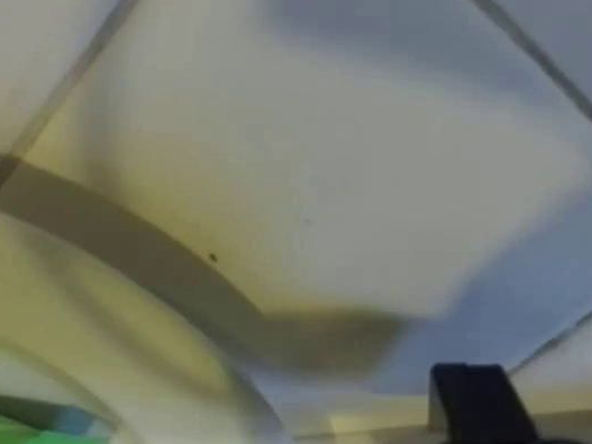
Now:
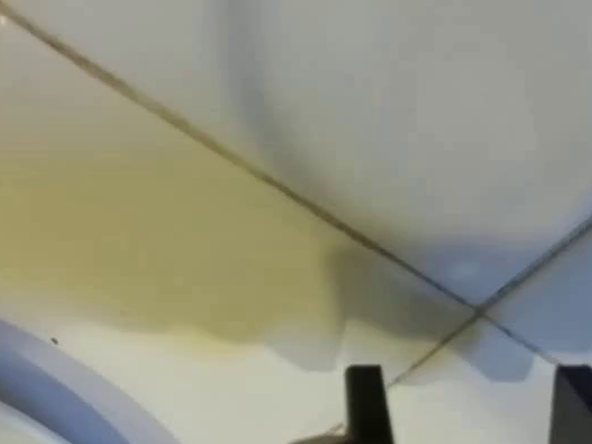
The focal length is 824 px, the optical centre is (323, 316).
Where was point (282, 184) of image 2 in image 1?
[546, 59]
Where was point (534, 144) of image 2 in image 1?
out of view
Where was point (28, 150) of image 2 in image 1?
out of view
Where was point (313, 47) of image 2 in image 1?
out of view
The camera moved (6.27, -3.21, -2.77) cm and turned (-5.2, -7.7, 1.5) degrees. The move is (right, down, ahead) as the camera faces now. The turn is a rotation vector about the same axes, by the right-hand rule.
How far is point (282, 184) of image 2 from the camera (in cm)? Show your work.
Match in image 1: (546, 59)
Lens distortion: small
Corrected for the turn = (546, 59) rotated by (5.2, 7.7, -1.5) degrees = (672, -48)
Parallax in x = 672 - 282 = 390 px
Pixels from centre = 672 - 323 = 349 px
Depth = (focal length × move right - pixels from centre × move ahead) / parallax = (824 × 6.27 - 349 × (-2.77)) / 390 = (5166.48 - (-966.73)) / 390 = 6133.21 / 390 = 15.7 cm
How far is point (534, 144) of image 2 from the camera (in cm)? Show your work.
Match in image 1: out of view, so can't triangulate
Depth by eye ≈ 14.7 cm
